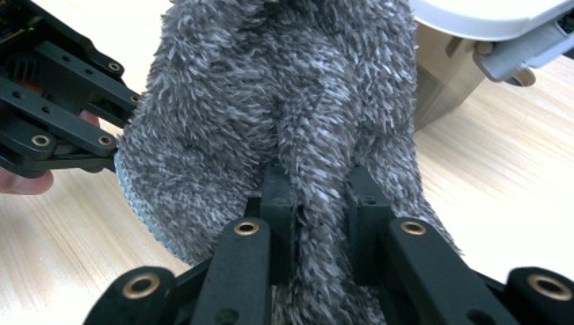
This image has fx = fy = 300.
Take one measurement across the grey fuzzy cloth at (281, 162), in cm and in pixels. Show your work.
Real span ~ 11.3 cm
Edges: (117, 162), (416, 162)
Span in the image = 416 - 117 = 299 px
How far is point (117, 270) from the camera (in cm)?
19.3
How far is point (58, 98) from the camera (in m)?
0.15
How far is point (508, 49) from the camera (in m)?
0.17
